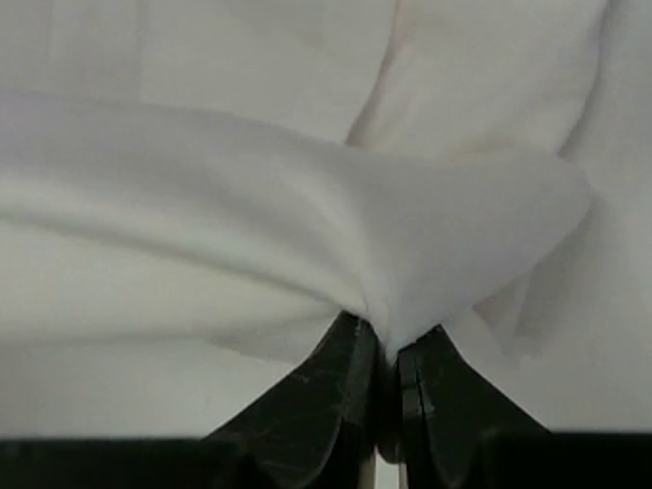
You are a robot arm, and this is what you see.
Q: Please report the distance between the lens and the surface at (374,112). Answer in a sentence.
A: From where the picture was taken, the surface at (374,112) is about 28.3 centimetres away.
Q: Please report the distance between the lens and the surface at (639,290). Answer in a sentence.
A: From where the picture was taken, the surface at (639,290) is about 26.4 centimetres away.
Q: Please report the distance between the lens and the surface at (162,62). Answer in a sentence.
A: From where the picture was taken, the surface at (162,62) is about 30.7 centimetres away.
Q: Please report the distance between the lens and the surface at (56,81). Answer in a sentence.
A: From where the picture was taken, the surface at (56,81) is about 32.5 centimetres away.
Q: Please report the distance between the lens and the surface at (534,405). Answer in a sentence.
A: From where the picture was taken, the surface at (534,405) is about 28.3 centimetres away.
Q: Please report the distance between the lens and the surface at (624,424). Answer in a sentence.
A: From where the picture was taken, the surface at (624,424) is about 27.4 centimetres away.
